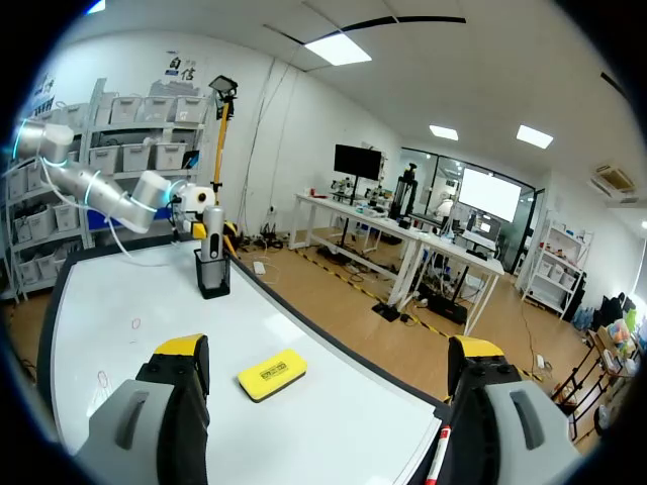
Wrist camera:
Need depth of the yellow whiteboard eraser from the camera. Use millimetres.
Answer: approximately 251 millimetres
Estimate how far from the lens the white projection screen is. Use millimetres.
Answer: approximately 1468 millimetres
